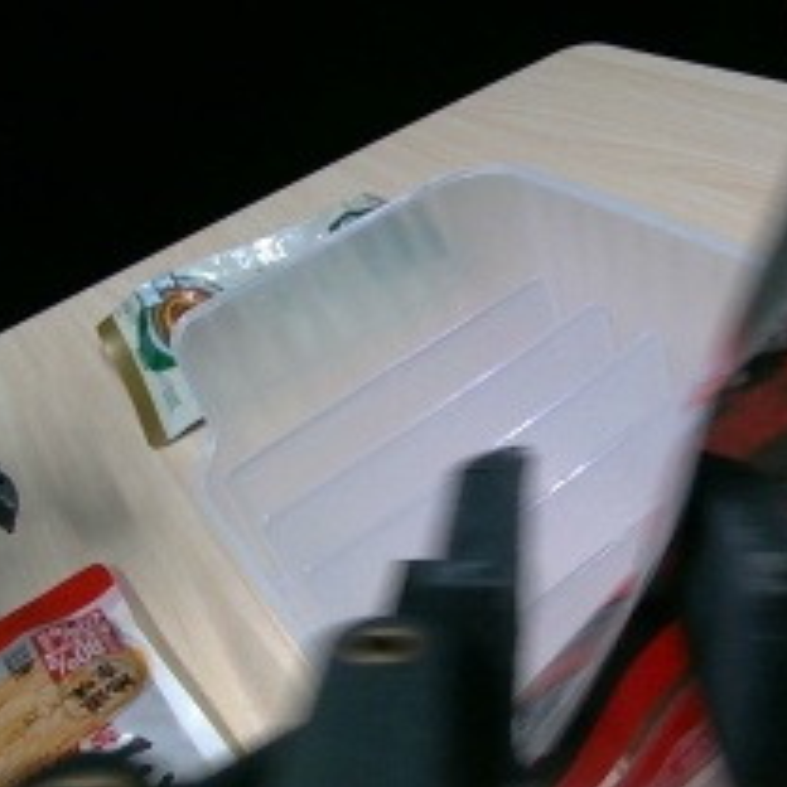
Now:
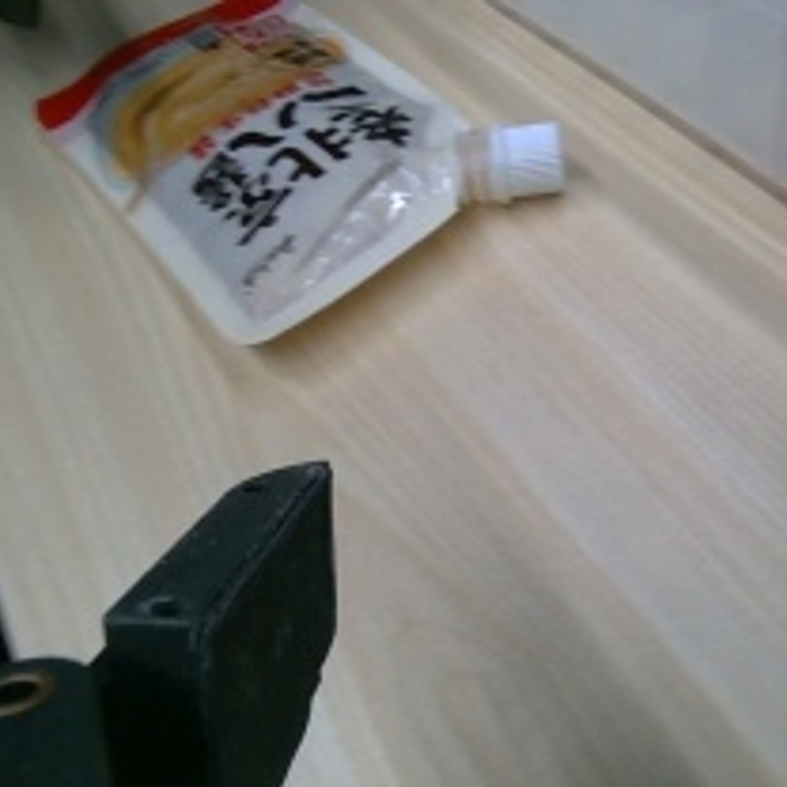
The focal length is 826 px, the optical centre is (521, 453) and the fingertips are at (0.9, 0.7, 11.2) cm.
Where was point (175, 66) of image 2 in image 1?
out of view
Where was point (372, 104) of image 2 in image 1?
[149, 771]
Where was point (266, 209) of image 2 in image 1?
out of view
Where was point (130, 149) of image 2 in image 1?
out of view
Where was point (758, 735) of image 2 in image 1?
out of view
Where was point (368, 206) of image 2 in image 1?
out of view
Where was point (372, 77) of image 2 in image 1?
[165, 712]
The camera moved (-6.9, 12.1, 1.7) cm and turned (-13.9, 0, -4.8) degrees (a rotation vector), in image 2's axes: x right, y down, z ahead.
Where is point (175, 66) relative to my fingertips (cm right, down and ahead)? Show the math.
Match in image 1: out of view, so can't triangulate
Depth ≈ 25.8 cm
Right of the camera = (x − centre x) × depth / focal length = (175 − 521) × 25.8 / 826 = -10.8 cm
Down from the camera = (y − centre y) × depth / focal length = (66 − 453) × 25.8 / 826 = -12.1 cm
From the fingertips = (right, down, depth) − fingertips = (-10.8, -12.1, 25.8) − (0.9, 0.7, 11.2) = (-11.7, -12.8, 14.6) cm
If I closed now, would that point be between the fingertips? no
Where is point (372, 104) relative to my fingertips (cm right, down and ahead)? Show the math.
Match in image 1: (149, 771)
Lens distortion: small
With the camera's turn undone = (149, 771) rotated by (13.9, 0, 4.8) degrees = (154, 527)
Parallax in y = 527 − 104 = 423 px
Pixels from centre = 527 − 453 = 74 px
Depth = (focal length × move down − pixels from centre × move ahead) / parallax = (826 × 12.1 − 74 × 1.7) / 423 = (9994.6 − 125.8) / 423 = 9868.8 / 423 = 23.3 cm
Right of the camera = (x − centre x) × depth / focal length = (372 − 521) × 23.3 / 826 = -4.2 cm
Down from the camera = (y − centre y) × depth / focal length = (104 − 453) × 23.3 / 826 = -9.8 cm
From the fingertips = (right, down, depth) − fingertips = (-4.2, -9.8, 23.3) − (0.9, 0.7, 11.2) = (-5.1, -10.5, 12.1) cm
If I closed now, would that point be between the fingertips? no
